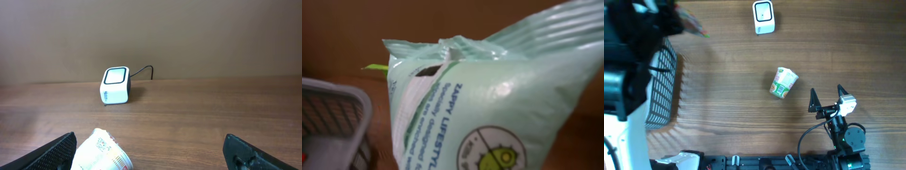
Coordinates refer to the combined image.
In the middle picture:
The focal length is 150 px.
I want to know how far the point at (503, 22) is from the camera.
About 44.0cm.
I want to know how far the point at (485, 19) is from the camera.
About 43.9cm.
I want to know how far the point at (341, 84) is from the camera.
About 64.6cm.
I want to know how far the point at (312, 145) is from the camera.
About 46.6cm.
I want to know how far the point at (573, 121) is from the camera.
About 79.4cm.
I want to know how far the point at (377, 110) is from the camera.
About 60.9cm.
